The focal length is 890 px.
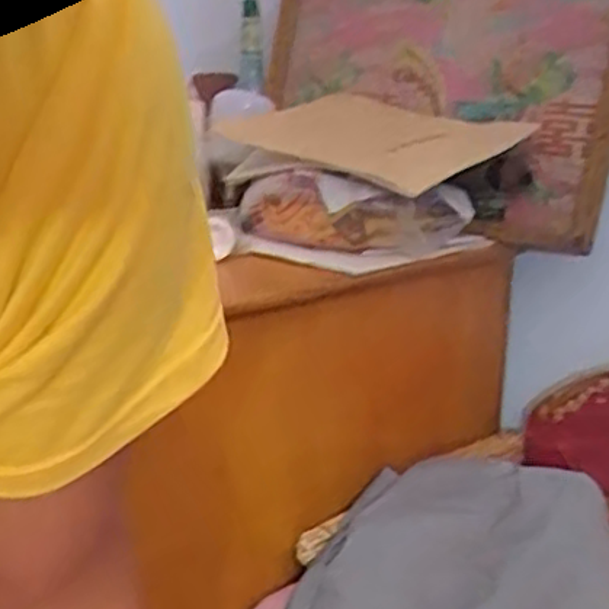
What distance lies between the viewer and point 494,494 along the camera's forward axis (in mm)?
700

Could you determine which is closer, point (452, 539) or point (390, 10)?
point (452, 539)

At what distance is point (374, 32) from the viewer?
0.961 meters

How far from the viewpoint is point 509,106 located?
84.2cm

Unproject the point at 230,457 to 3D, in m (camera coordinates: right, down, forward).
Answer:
(-0.059, 0.121, 0.705)

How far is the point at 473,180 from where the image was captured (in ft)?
2.714

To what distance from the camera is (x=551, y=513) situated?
0.667 m

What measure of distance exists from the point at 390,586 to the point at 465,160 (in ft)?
1.379

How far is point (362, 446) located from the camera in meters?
0.766

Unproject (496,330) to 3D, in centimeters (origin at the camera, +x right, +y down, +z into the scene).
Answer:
(19.3, 2.7, 89.1)

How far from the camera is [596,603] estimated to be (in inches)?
24.03

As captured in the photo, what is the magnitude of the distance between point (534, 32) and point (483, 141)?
0.106 m

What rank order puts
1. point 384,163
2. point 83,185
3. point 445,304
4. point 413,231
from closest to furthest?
1. point 83,185
2. point 413,231
3. point 445,304
4. point 384,163

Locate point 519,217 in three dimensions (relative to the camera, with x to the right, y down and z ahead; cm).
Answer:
(19.6, -7.9, 81.2)

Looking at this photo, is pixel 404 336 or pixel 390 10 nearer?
pixel 404 336

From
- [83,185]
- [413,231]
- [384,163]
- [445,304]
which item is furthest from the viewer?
[384,163]

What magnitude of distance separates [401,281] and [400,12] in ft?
1.084

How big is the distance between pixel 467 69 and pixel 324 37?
0.670 ft

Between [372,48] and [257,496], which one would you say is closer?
[257,496]

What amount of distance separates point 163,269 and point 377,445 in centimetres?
54.8

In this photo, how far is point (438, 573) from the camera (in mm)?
646

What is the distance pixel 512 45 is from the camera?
839 millimetres

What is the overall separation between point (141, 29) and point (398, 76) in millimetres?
744
